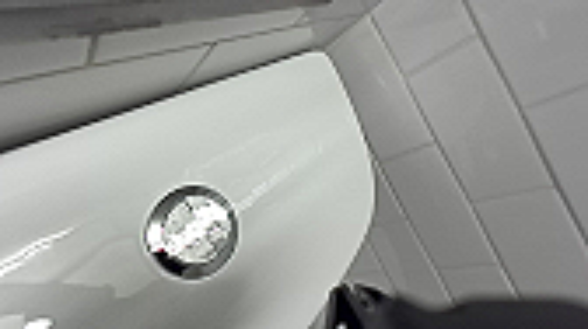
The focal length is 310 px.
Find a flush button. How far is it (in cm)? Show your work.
Location: (190, 232)
Opposite edges: (162, 262), (224, 200)
Apparent span = √((224 − 162)² + (262 − 200)²) = 88 px
Physical span ≈ 5.5 cm
Depth = focal length × physical span / apparent span = 310 × 5.5 / 88 = 19.4 cm
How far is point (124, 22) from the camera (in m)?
0.134
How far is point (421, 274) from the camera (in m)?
0.415
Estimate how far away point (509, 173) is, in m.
0.303
